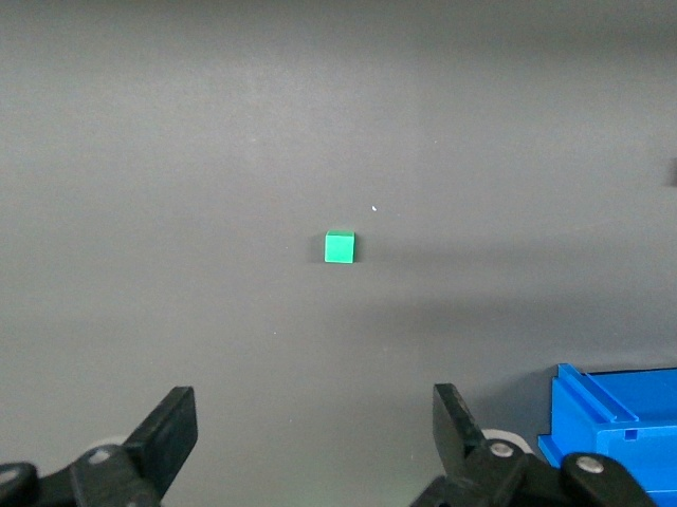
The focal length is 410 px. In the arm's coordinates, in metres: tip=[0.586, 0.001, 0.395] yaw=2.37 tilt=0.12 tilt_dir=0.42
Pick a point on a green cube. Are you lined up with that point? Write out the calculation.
Green cube: pixel (339, 247)
Where the gripper would land: (346, 250)
Error right in the picture ≈ -0.009 m
Error up in the picture ≈ 0.004 m
Picture right, in the arm's axes = (cos(yaw), sin(yaw)) = (cos(2.37), sin(2.37)) = (-0.717, 0.697)
Picture up, in the arm's axes = (-sin(yaw), cos(yaw)) = (-0.697, -0.717)
Move = error right × picture right + error up × picture up = -0.009 × (-0.717, 0.697) + 0.004 × (-0.697, -0.717) = (0.004, -0.009) m
Goal = tip + move = (0.586, 0.001) + (0.004, -0.009) = (0.590, -0.008) m
Distance to move = √(0.004² + (-0.009)²) = 0.010 m
Lined up (within 0.02 m)? 0.010 < 0.02, so yes
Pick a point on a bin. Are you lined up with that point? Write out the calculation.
Bin: pixel (614, 424)
Where the gripper would land: (346, 250)
Error right in the picture ≈ 0.297 m
Error up in the picture ≈ -0.184 m
Picture right, in the arm's axes = (cos(yaw), sin(yaw)) = (cos(2.37), sin(2.37)) = (-0.717, 0.697)
Picture up, in the arm's axes = (-sin(yaw), cos(yaw)) = (-0.697, -0.717)
Move = error right × picture right + error up × picture up = 0.297 × (-0.717, 0.697) + (-0.184) × (-0.697, -0.717) = (-0.085, 0.339) m
Goal = tip + move = (0.586, 0.001) + (-0.085, 0.339) = (0.501, 0.340) m
Distance to move = √((-0.085)² + 0.339²) = 0.349 m
Lined up (within 0.02 m)? 0.349 ≥ 0.02, so no
